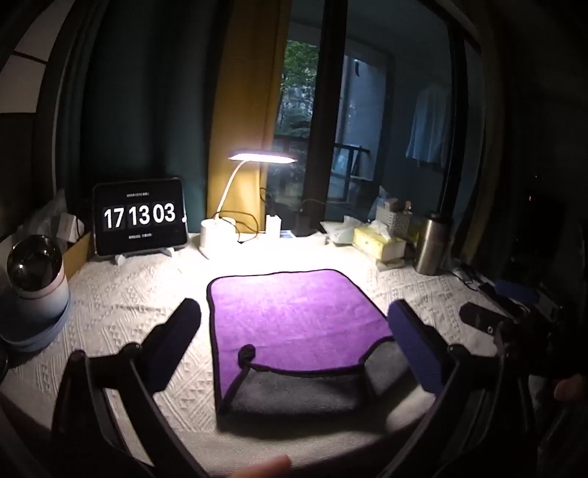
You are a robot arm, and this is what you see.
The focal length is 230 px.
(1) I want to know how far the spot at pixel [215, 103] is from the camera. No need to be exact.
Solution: About 46 centimetres from the camera.
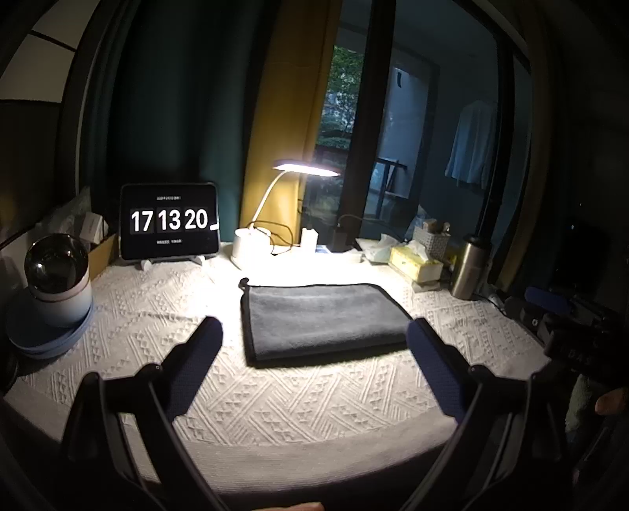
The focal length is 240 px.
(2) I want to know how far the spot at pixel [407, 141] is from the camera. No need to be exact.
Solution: About 236 centimetres from the camera.
